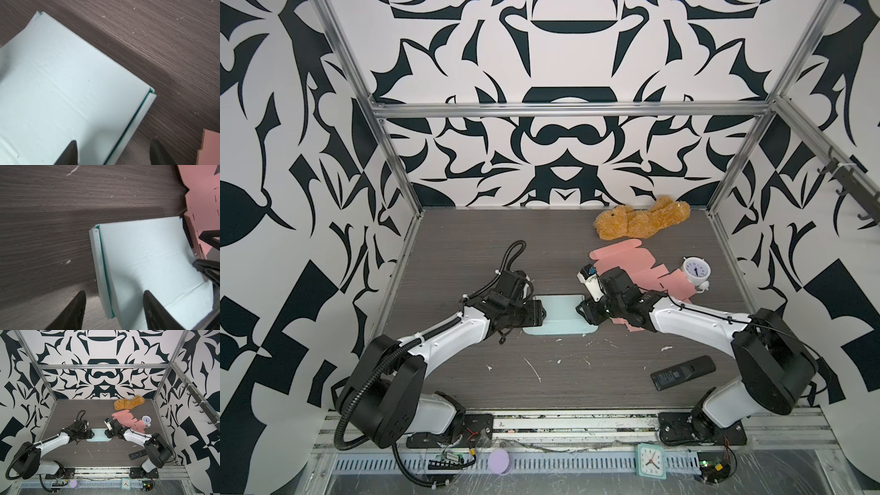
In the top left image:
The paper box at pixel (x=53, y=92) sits 65 millimeters from the gripper's fingertips.
